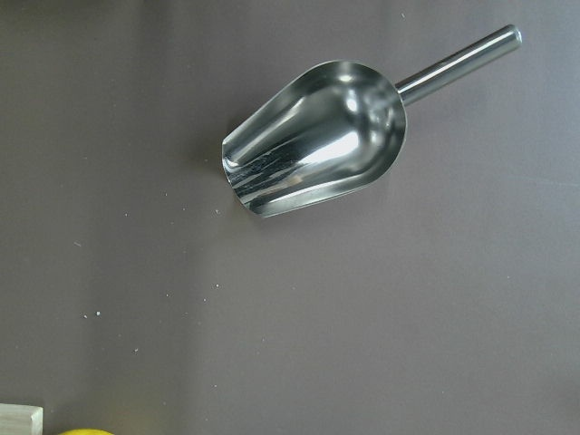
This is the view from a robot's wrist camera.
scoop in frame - yes
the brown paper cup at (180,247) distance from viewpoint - not in view
